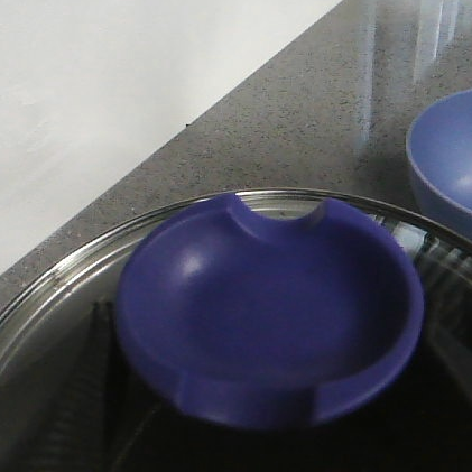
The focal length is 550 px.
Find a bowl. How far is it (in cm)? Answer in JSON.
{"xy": [261, 321], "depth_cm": 10.2}
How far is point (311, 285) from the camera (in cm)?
10.7
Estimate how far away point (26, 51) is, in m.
0.350
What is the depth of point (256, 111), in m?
0.520
